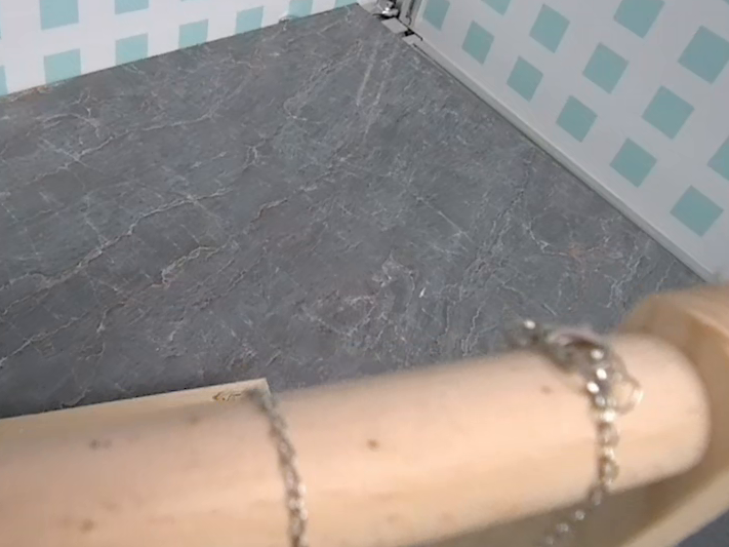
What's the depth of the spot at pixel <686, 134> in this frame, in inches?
23.5 inches
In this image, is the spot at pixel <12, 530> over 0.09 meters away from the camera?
Nope
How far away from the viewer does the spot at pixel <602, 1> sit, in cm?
60.1 centimeters
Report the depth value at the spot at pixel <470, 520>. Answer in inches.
3.2 inches
